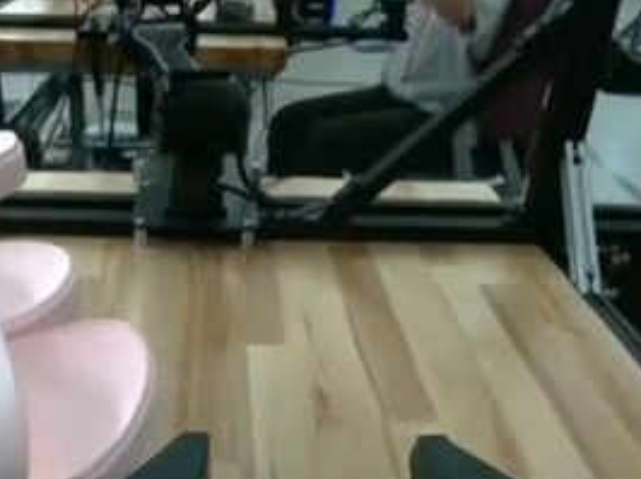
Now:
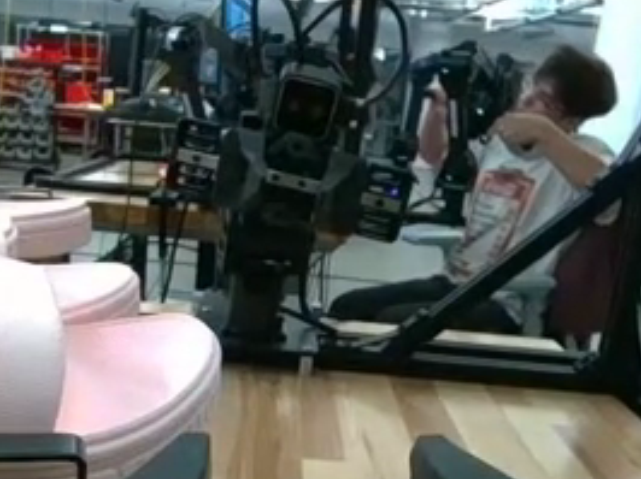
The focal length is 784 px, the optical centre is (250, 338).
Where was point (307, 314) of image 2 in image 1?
[246, 183]
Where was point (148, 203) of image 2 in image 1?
[76, 38]
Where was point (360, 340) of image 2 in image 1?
[298, 208]
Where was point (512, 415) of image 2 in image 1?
[440, 276]
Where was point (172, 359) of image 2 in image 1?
[119, 382]
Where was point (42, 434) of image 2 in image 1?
out of view
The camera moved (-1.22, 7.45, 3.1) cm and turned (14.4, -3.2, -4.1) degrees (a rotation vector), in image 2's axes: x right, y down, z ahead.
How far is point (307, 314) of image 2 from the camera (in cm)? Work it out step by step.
In image 1: (246, 183)
Lens distortion: small
Without the rotation = (246, 183) rotated by (-14.4, 3.2, 4.1) degrees = (294, 384)
Shift in y = 384 − 314 = 70 px
Pixels from centre = 384 − 338 = 46 px
Depth = (focal length × move down − pixels from centre × move ahead) / shift = (784 × 7.45 − 46 × 3.1) / 70 = (5840.8 − 142.6) / 70 = 5698.2 / 70 = 81.4 cm
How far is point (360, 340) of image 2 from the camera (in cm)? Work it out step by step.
In image 1: (298, 208)
Lens distortion: small
Without the rotation = (298, 208) rotated by (-14.4, 3.2, 4.1) degrees = (344, 411)
Shift in y = 411 − 340 = 71 px
Pixels from centre = 411 − 338 = 73 px
Depth = (focal length × move down − pixels from centre × move ahead) / shift = (784 × 7.45 − 73 × 3.1) / 71 = (5840.8 − 226.3) / 71 = 5614.5 / 71 = 79.1 cm
